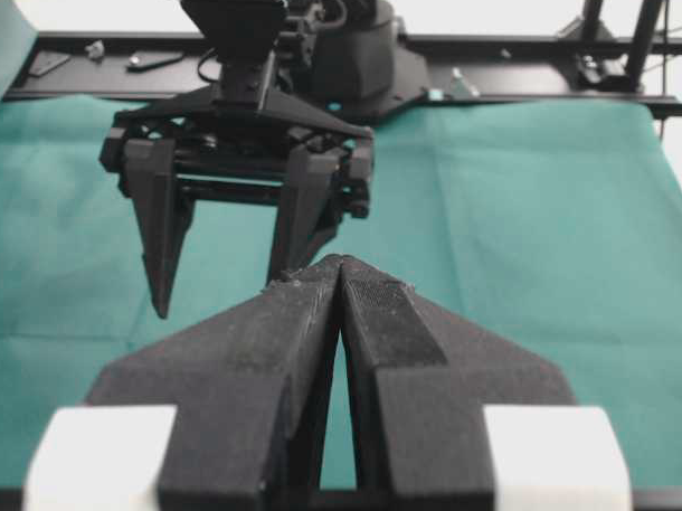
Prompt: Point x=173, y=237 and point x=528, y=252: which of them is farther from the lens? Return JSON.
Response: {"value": "point x=528, y=252"}

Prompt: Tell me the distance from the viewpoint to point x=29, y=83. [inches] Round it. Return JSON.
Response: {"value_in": 28}

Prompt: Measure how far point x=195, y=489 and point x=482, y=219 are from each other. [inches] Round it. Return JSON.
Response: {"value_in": 21}

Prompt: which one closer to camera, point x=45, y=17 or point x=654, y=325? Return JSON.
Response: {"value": "point x=654, y=325"}

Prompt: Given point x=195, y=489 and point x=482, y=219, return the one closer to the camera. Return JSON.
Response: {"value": "point x=195, y=489"}

